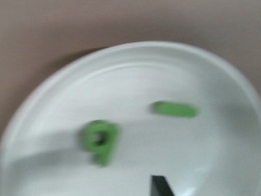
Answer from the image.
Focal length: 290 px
The estimated depth of the beige plate located at (x=222, y=174) from the camera is 25cm.
The distance between the lens and the surface at (x=208, y=68) is 21cm.
From where the picture was taken, the surface at (x=42, y=72) is about 19cm away.
